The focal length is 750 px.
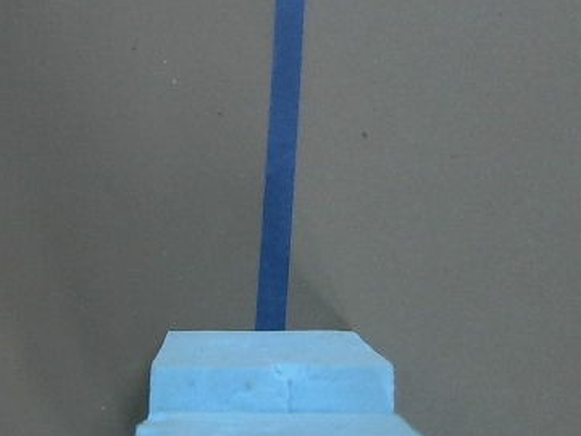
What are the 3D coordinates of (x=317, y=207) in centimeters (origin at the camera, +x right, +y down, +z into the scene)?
(0.9, -0.4, 25.2)

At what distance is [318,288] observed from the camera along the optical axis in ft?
0.829

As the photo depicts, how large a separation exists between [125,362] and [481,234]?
12.6 centimetres

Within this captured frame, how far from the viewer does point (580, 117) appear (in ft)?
0.853

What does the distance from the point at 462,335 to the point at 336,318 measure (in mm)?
42

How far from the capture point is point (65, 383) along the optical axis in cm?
24.5

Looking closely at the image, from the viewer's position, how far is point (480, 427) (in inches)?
10.13

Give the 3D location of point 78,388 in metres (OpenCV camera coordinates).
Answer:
(-0.070, 0.056, 0.246)

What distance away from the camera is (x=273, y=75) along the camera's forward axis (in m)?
0.251

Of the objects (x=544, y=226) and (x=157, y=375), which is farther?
(x=544, y=226)

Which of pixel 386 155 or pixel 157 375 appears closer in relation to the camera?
pixel 157 375

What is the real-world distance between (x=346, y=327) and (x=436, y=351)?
0.101 ft

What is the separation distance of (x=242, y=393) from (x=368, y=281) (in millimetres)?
81

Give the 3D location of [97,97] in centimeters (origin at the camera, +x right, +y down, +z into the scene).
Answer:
(-6.5, -4.0, 24.6)

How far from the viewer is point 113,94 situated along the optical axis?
9.70 inches

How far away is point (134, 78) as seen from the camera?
24.7 cm

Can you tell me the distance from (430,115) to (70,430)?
15.9 centimetres

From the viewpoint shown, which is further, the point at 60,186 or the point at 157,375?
the point at 60,186

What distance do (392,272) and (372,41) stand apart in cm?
7.8

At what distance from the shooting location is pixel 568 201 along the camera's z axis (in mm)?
260

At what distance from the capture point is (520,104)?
0.258 metres
